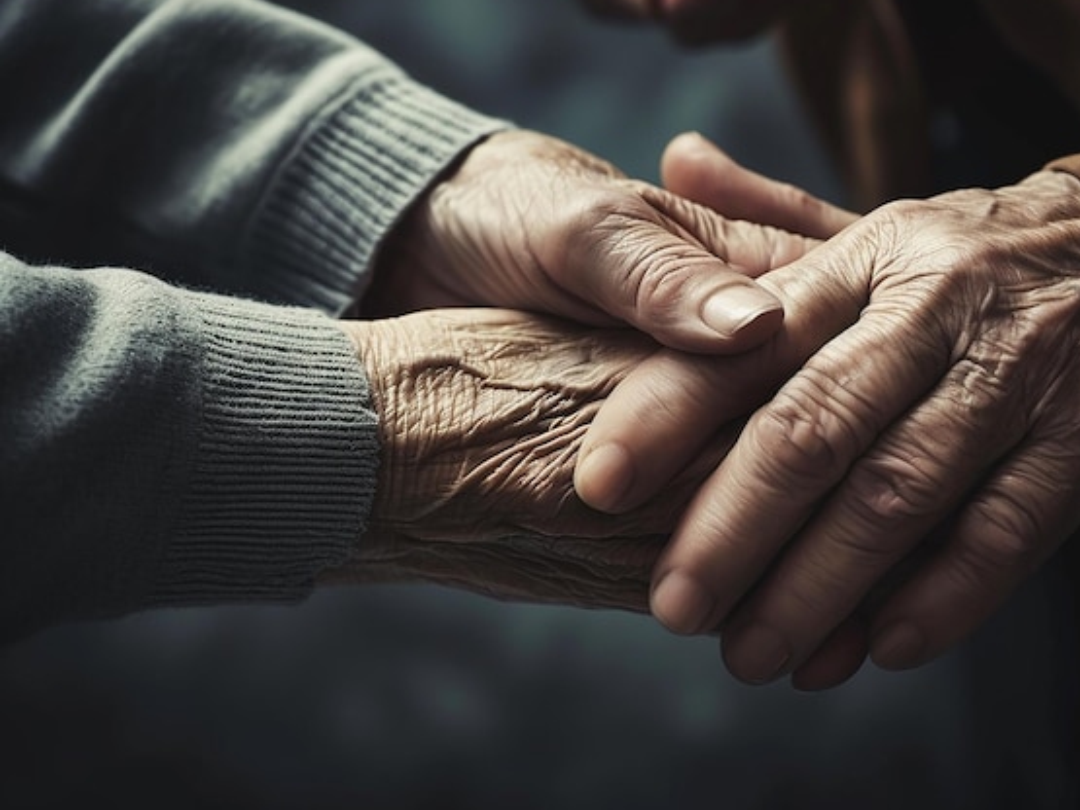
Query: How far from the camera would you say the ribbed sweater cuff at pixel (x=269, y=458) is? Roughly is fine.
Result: 0.60 metres.
